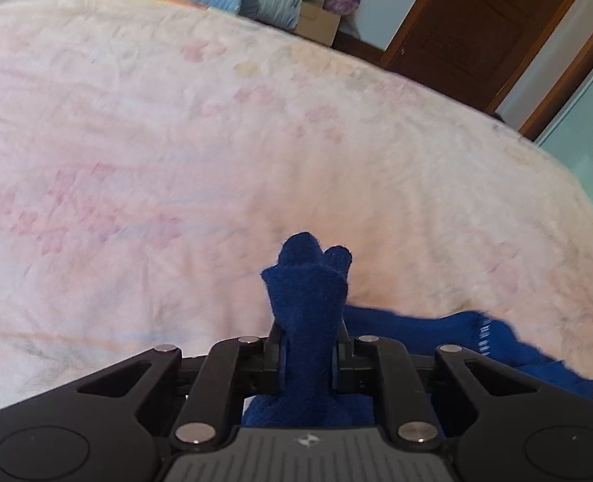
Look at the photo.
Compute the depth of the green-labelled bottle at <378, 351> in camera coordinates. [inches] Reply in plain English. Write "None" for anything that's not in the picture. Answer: None
Camera-to-pixel <126, 67> range (inches)? Reply in plain English. Answer: Seen from the camera, pixel <126, 67> lies at a depth of 13.2 in.
Find the pale pink bedsheet. Give the pixel, then the depth in inches. Write "None" for anything that's not in the picture. Answer: <160, 147>, 11.5 in
